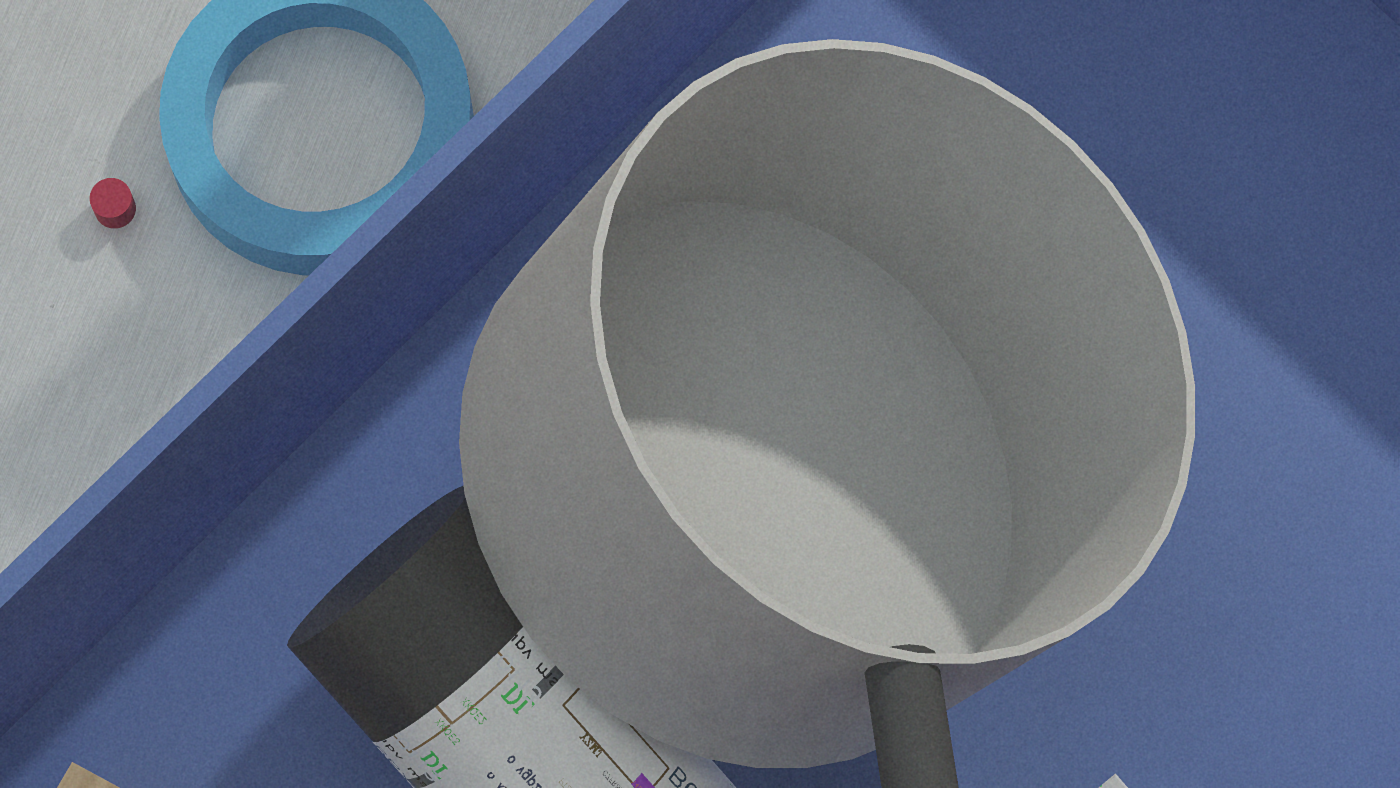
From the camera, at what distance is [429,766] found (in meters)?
1.417

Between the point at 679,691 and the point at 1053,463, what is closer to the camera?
the point at 679,691

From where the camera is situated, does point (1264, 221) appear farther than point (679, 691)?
Yes

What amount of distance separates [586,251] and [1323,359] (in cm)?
34.1

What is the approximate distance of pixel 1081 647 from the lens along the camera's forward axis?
1.546m

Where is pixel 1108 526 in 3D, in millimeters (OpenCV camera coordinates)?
(127, 41, 1421)

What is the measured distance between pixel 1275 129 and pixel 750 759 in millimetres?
329

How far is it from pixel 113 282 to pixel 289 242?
0.068 metres

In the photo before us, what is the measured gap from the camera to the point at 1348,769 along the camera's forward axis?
1534mm

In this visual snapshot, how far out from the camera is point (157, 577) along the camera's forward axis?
1.548m

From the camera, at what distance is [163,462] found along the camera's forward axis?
1.456m

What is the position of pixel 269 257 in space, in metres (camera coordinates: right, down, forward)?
(-0.148, -0.047, 1.573)

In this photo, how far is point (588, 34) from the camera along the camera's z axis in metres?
1.482

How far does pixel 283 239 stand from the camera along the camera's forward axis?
156.5 cm

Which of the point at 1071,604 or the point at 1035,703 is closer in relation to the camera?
the point at 1071,604

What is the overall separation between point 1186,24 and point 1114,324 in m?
0.205

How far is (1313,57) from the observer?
1.601m
